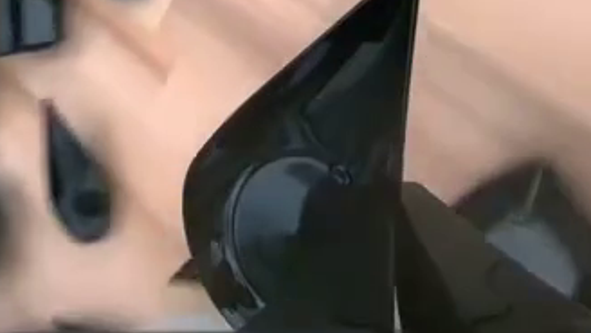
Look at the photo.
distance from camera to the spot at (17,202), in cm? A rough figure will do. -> about 44 cm
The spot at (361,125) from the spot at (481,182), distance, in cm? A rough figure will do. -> about 18 cm
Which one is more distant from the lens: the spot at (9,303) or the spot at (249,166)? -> the spot at (9,303)
